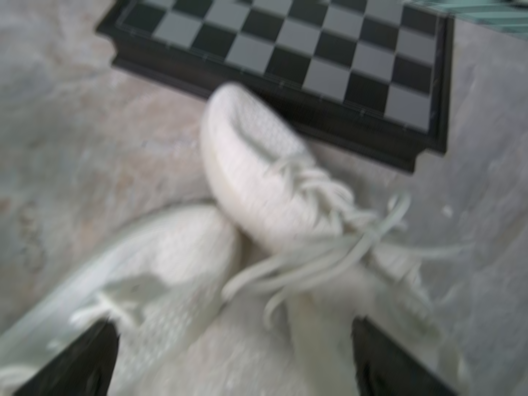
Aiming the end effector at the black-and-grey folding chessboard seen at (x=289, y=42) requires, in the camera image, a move up.
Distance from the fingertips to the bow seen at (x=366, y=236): 97 mm.
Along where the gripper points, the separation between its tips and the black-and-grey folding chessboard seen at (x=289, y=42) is 205 mm.
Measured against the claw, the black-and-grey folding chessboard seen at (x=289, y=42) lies right.
